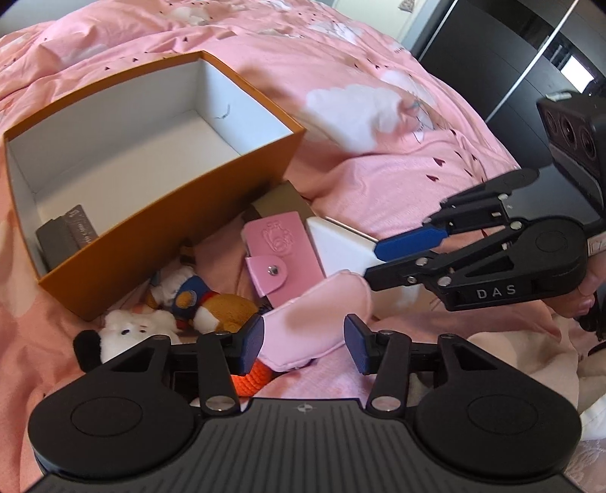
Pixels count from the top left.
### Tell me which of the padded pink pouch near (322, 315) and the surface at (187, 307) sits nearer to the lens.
the padded pink pouch near (322, 315)

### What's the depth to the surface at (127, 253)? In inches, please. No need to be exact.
approximately 8 in

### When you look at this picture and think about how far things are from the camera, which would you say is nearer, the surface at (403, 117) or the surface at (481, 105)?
the surface at (403, 117)

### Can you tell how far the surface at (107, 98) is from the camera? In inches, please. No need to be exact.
approximately 10 in

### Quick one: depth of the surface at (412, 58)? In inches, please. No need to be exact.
approximately 29 in

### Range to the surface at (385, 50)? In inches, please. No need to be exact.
approximately 30 in

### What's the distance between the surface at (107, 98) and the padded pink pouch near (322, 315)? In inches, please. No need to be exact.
approximately 14 in

